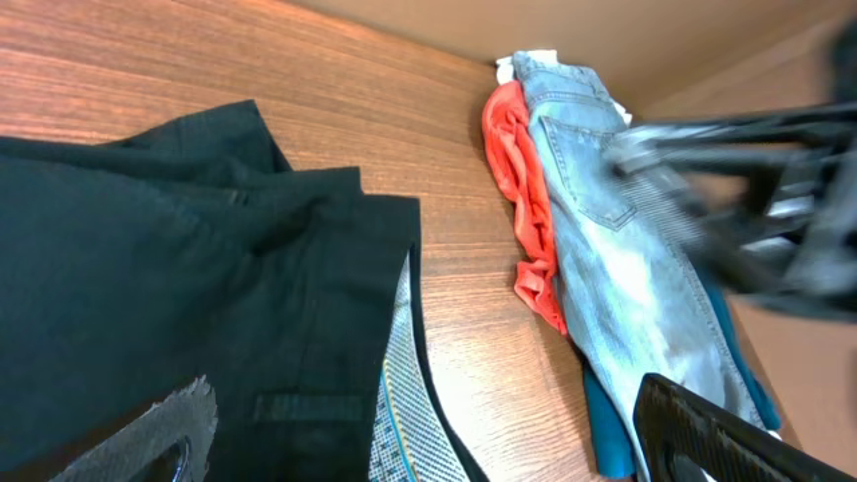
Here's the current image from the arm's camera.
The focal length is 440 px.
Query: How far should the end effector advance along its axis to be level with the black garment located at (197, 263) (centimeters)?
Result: The black garment located at (197, 263) is 12.3 centimeters ahead.
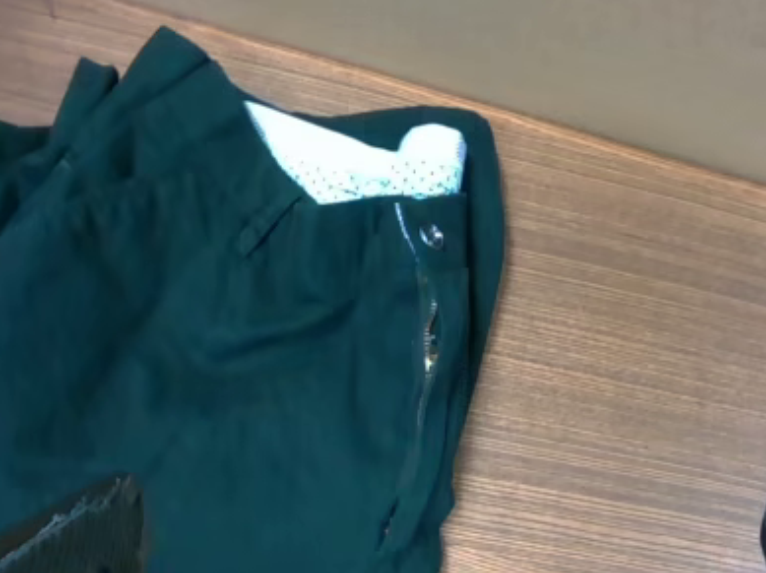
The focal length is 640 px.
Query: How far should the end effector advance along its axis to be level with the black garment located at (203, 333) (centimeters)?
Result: The black garment located at (203, 333) is 20.3 centimeters ahead.
